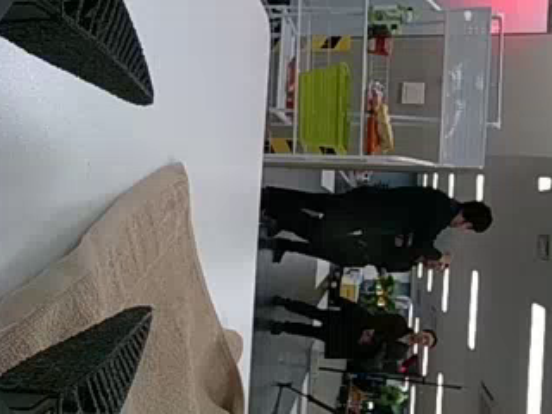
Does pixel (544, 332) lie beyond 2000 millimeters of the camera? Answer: Yes
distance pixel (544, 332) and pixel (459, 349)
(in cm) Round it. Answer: 336
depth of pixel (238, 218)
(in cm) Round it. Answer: 53
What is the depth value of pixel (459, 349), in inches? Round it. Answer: 257
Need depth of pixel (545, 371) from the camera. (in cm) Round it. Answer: 346
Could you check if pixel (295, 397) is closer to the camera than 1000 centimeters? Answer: Yes
